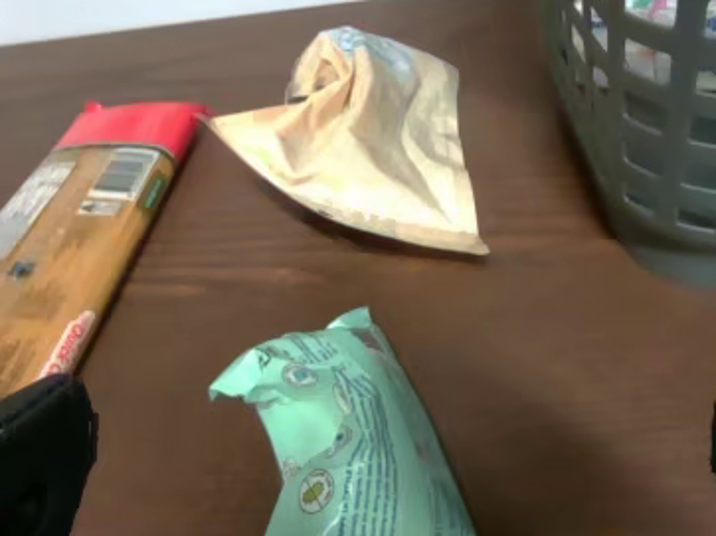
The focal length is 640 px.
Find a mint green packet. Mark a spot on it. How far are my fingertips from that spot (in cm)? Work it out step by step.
Where the fingertips would meet: pixel (394, 412), depth ~ 9.5 cm
Mint green packet: pixel (323, 382), depth ~ 23.1 cm
Ahead = object depth - fingertip depth = 23.1 - 9.5 = 13.6 cm
Right of the fingertips ~ -2.7 cm
Down from the fingertips ~ 3.7 cm
Total distance = sqrt(ahead**2 + right**2 + down**2) = sqrt(13.6**2 + (-2.7)**2 + 3.7**2) = 14.4 cm
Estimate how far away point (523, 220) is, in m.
0.35
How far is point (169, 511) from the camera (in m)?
0.25
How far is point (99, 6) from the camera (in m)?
0.60
